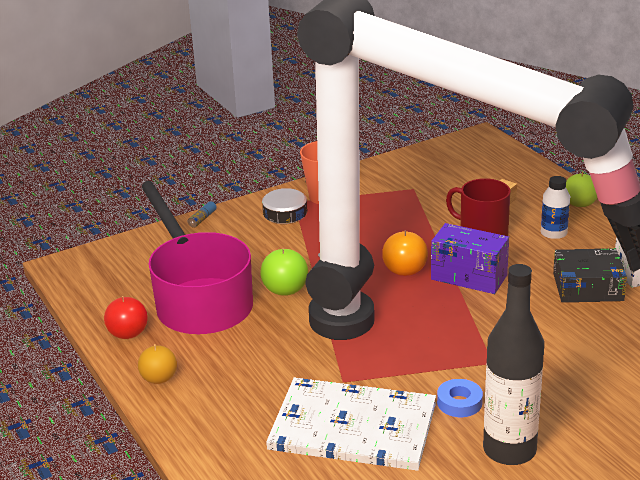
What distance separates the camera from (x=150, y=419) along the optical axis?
1.792 metres

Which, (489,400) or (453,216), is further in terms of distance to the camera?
(453,216)

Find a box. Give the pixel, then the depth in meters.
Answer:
(469, 258), 2.023 meters

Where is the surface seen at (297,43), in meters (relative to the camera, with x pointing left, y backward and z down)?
(0.091, -4.852, -0.796)

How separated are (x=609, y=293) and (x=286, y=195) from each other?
25.28 inches

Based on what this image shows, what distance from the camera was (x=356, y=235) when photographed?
73.88 inches

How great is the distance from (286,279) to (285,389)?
0.783 feet

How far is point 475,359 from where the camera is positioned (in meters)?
1.885

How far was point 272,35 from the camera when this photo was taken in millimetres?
4936

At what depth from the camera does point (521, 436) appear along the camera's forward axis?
165.0 centimetres

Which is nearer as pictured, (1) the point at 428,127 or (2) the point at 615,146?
(2) the point at 615,146

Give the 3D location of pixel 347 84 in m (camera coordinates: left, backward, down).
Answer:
(-0.040, -1.727, -0.224)

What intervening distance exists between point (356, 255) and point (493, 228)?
358 mm

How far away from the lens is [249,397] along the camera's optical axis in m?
1.827

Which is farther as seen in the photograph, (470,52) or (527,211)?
(527,211)

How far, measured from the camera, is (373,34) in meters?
1.660

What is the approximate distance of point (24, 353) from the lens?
10.246 feet

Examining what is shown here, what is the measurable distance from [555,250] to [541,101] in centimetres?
52.6
